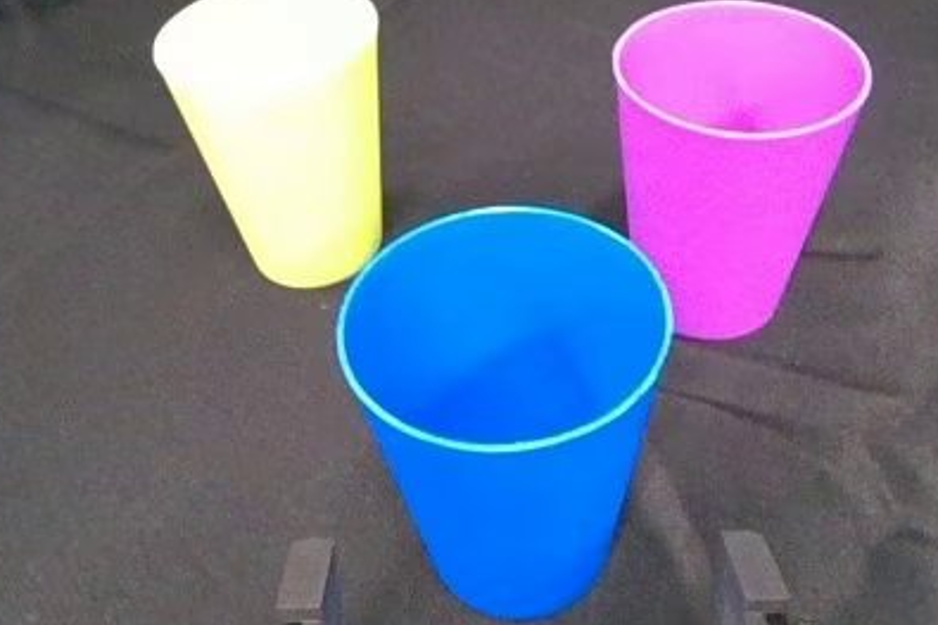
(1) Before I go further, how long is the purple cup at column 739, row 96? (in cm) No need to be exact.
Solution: roughly 9 cm
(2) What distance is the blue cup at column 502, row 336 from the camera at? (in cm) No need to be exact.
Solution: roughly 22 cm
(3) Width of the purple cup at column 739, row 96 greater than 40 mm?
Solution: yes
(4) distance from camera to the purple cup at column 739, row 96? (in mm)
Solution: roughly 276 mm
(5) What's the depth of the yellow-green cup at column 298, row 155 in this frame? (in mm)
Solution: roughly 263 mm
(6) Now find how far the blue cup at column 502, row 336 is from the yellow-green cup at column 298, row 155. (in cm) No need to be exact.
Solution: roughly 8 cm
